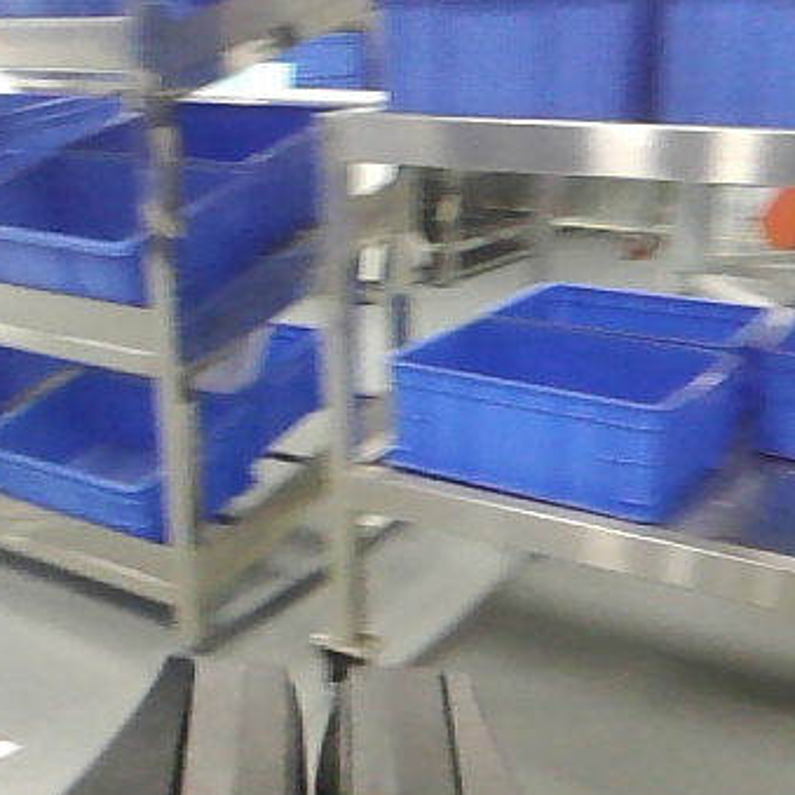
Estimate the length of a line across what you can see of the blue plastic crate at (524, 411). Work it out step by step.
Actual size ≈ 48.1 cm
Edges: (394, 392), (731, 443)
Apparent size = √((731 − 394)² + (443 − 392)²) = 341 px
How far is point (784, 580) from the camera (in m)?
1.389
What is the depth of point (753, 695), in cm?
177.4
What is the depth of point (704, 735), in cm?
167.9
